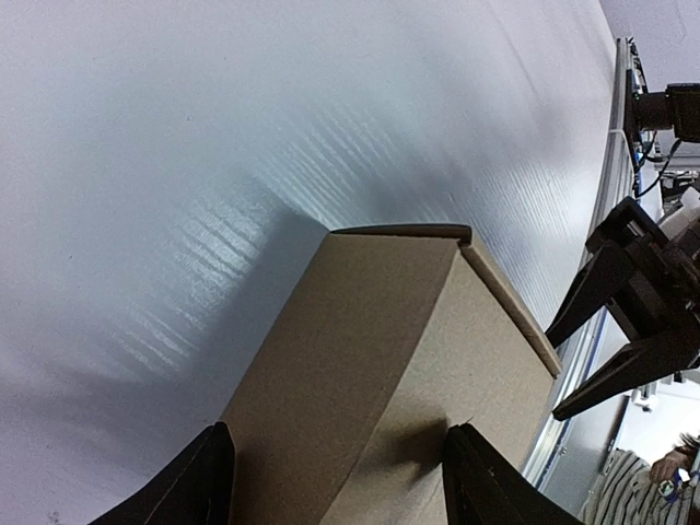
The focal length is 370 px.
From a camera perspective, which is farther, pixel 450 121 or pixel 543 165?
pixel 543 165

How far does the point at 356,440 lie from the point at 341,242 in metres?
0.067

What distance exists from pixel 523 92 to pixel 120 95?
0.800ft

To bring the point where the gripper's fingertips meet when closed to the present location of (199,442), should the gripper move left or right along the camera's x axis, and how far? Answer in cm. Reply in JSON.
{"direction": "left", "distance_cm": 3.4}

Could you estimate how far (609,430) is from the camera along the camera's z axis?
500mm

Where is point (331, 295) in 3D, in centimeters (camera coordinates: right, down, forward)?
(-0.2, 1.2, 11.3)

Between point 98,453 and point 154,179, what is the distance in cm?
8.8

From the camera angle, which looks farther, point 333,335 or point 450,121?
point 450,121

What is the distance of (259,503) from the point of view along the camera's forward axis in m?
0.080

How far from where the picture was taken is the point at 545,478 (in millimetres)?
283

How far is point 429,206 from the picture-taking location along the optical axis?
0.167 m

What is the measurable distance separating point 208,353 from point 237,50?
0.330ft

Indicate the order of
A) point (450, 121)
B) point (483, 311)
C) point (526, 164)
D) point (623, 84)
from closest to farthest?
point (483, 311)
point (450, 121)
point (526, 164)
point (623, 84)

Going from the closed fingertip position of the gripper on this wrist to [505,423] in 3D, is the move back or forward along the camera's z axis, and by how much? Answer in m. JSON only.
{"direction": "forward", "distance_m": 0.020}

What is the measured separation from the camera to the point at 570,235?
0.284 m

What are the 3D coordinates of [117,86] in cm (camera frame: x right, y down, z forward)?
(-6.5, -5.0, 8.9)

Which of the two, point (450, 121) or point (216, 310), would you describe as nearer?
point (216, 310)

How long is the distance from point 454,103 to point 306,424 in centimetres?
16.5

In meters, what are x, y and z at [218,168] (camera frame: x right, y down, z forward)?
(-0.038, -0.027, 0.110)

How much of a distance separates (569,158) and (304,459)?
31.8cm

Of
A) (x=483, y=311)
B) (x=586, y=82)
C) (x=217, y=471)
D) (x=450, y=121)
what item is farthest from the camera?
(x=586, y=82)

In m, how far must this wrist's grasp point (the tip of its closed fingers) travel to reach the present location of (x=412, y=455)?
0.021

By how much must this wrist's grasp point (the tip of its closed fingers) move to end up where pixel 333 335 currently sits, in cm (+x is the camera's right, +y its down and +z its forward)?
(-0.2, -3.1, 1.0)

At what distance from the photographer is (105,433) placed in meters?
0.092

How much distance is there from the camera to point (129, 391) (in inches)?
3.82

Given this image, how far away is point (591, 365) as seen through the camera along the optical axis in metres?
0.319

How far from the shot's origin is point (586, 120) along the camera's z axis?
0.314 metres
